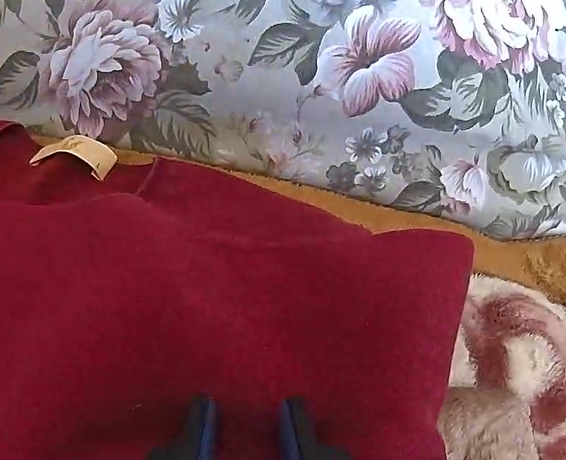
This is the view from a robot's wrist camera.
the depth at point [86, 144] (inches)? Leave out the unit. 8.4
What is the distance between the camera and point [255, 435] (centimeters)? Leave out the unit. 10.4
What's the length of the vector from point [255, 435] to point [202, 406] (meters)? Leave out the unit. 0.017
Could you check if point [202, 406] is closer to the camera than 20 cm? Yes
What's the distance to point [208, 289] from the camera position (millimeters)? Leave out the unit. 132
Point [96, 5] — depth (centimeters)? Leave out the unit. 22.4
